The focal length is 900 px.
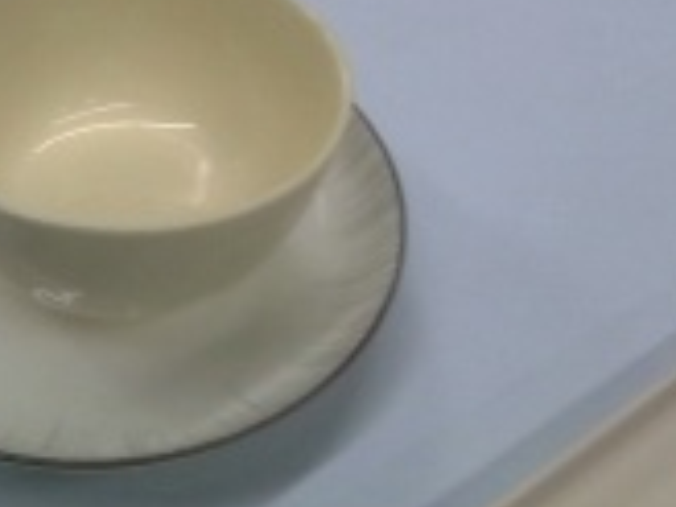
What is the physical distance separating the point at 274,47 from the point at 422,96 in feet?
0.344

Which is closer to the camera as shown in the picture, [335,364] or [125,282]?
[125,282]

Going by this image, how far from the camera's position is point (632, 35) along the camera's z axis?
41.0cm

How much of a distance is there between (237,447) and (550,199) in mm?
151

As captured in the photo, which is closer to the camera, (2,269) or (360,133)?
(2,269)

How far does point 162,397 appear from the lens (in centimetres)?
23.9

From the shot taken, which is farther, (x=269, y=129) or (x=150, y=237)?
(x=269, y=129)

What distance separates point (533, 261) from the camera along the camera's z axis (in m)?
0.307

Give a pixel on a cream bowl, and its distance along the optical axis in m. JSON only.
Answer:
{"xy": [121, 121], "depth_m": 0.304}

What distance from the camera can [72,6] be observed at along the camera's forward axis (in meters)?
0.265

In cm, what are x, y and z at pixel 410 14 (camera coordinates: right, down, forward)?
(3.1, -10.5, 39.1)

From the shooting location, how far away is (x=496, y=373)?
275 mm

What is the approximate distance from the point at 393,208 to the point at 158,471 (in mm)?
101

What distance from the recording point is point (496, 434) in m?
0.262

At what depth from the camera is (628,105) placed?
0.375 meters

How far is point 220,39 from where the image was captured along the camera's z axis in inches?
10.77

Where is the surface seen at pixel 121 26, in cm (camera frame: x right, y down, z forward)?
(-7.0, -7.3, 27.7)

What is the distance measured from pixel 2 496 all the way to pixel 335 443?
0.289 ft
